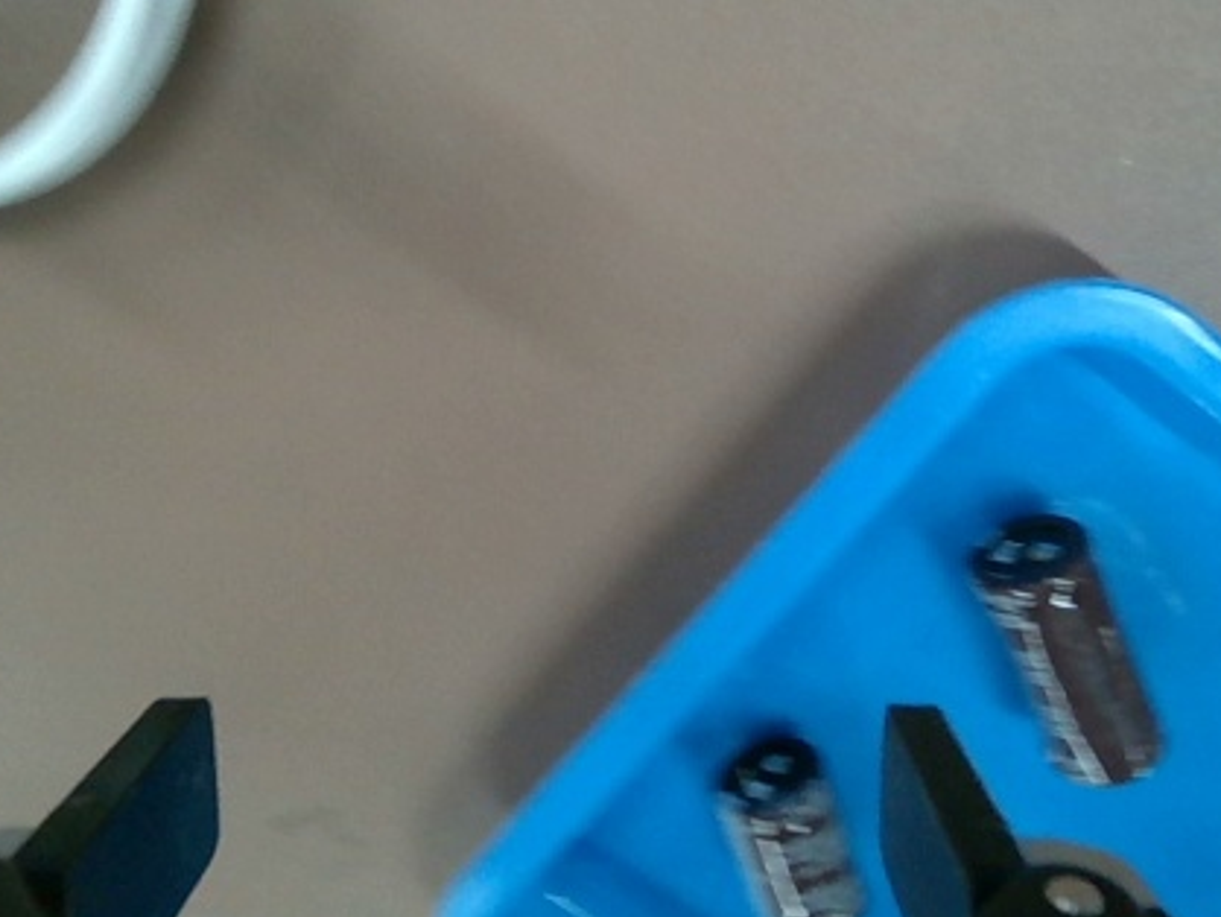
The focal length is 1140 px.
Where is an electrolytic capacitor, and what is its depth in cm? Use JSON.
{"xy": [1035, 573], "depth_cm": 26.0}
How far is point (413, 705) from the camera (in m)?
0.320
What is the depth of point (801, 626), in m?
0.298
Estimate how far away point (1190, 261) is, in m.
0.262
